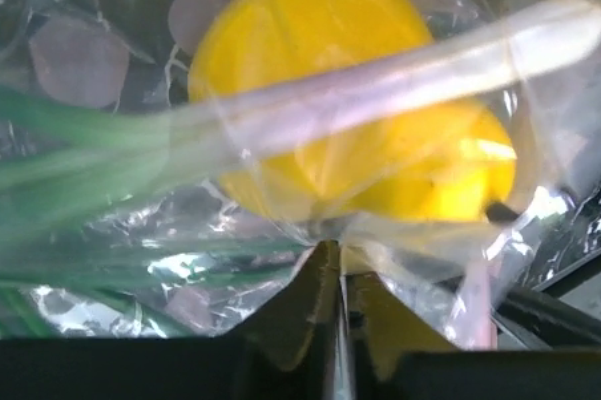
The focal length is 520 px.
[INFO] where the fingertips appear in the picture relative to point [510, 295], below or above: above
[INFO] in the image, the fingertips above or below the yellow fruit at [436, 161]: below
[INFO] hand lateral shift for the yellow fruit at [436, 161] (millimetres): 23 to the right
